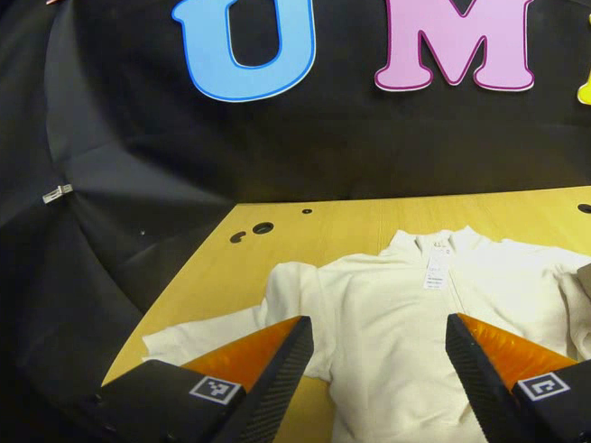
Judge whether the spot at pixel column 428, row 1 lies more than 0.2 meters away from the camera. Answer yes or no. Yes
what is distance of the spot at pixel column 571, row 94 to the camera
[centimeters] About 36.0 centimeters.
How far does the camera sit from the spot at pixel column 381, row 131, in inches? Around 22.5 inches.
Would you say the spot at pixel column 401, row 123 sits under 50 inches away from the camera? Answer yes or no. Yes
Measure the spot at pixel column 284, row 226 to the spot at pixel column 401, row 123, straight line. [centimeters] Close to 39.5 centimeters.
